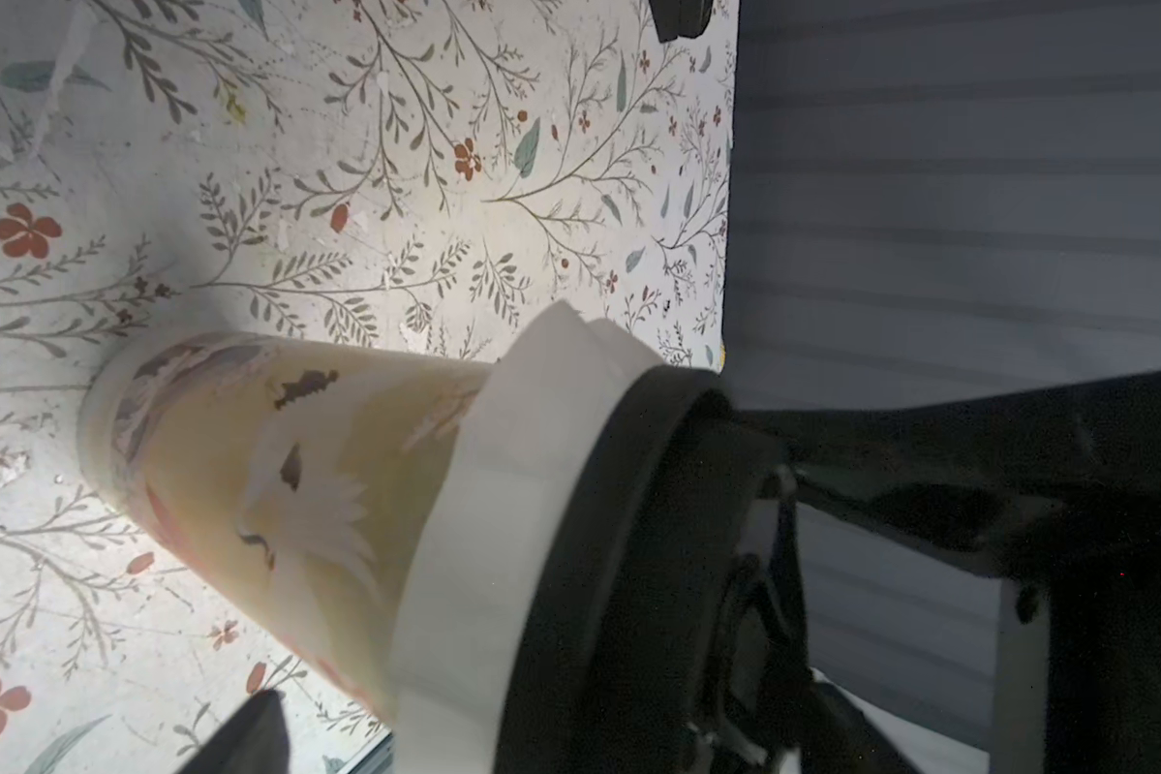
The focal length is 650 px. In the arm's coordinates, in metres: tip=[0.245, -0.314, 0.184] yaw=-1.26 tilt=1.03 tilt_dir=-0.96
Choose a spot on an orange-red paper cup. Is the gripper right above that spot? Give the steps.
Orange-red paper cup: at (255, 492)
Going straight down, the gripper lands at: (39, 474)
Offset right in the picture ≈ 0.000 m
Offset up in the picture ≈ 0.019 m (as if seen from straight overhead; perspective puts the point's pixel below the landing spot)
Picture right, in the arm's axes = (cos(yaw), sin(yaw)) = (cos(-1.26), sin(-1.26)) = (0.306, -0.952)
Picture up, in the arm's axes = (-sin(yaw), cos(yaw)) = (0.952, 0.306)
Move = offset right * picture right + offset up * picture up = 0.000 * (0.306, -0.952) + 0.019 * (0.952, 0.306) = (0.018, 0.006) m
Goal = tip + move = (0.245, -0.314) + (0.018, 0.006) = (0.263, -0.308) m
Distance to move = sqrt(0.018^2 + 0.006^2) = 0.019 m
Lined up (within 0.02 m)? 0.019 < 0.02, so yes
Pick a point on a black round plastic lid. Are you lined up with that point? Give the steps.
Black round plastic lid: at (615, 623)
Going straight down, the gripper lands at: (39, 474)
Offset right in the picture ≈ -0.005 m (as if seen from straight overhead; perspective puts the point's pixel right of the landing spot)
Offset up in the picture ≈ 0.023 m (as if seen from straight overhead; perspective puts the point's pixel below the landing spot)
Picture right, in the arm's axes = (cos(yaw), sin(yaw)) = (cos(-1.26), sin(-1.26)) = (0.306, -0.952)
Picture up, in the arm's axes = (-sin(yaw), cos(yaw)) = (0.952, 0.306)
Move = offset right * picture right + offset up * picture up = -0.005 * (0.306, -0.952) + 0.023 * (0.952, 0.306) = (0.020, 0.012) m
Goal = tip + move = (0.245, -0.314) + (0.020, 0.012) = (0.265, -0.302) m
Distance to move = sqrt(0.020^2 + 0.012^2) = 0.023 m
Lined up (within 0.02 m)? 0.023 >= 0.02, so no
